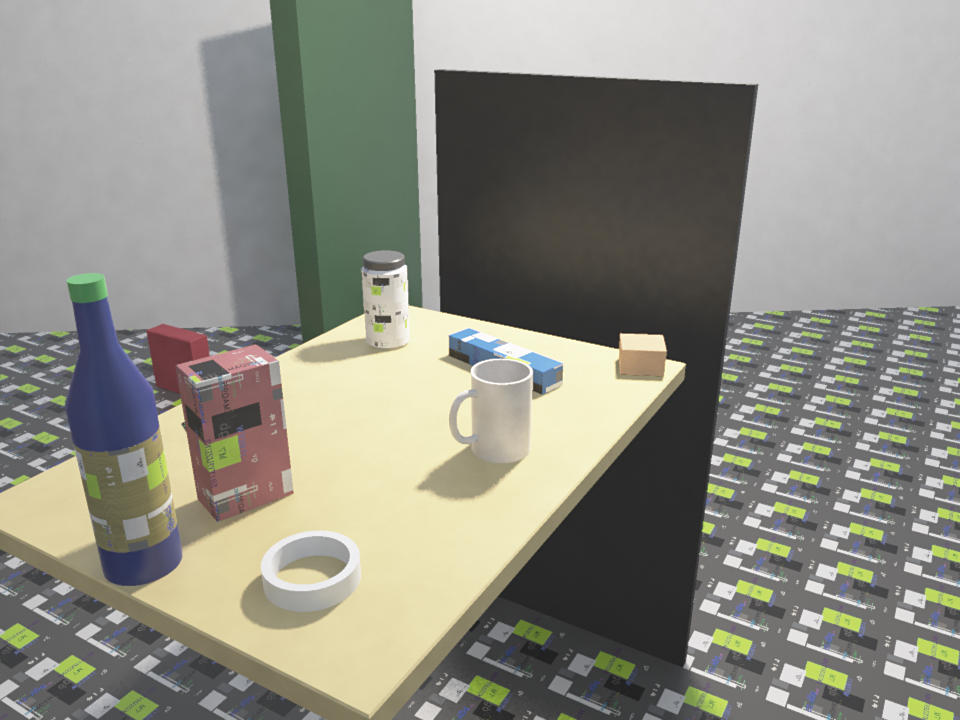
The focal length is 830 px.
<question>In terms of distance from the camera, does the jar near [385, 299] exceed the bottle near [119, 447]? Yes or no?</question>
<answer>yes</answer>
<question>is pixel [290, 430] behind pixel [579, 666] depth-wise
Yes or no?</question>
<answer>no</answer>
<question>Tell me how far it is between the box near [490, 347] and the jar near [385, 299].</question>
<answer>0.6 feet</answer>
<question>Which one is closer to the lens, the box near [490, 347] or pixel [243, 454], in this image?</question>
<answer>pixel [243, 454]</answer>
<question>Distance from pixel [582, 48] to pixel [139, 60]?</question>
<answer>5.5 feet</answer>
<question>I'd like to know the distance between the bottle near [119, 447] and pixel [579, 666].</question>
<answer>4.1 feet</answer>
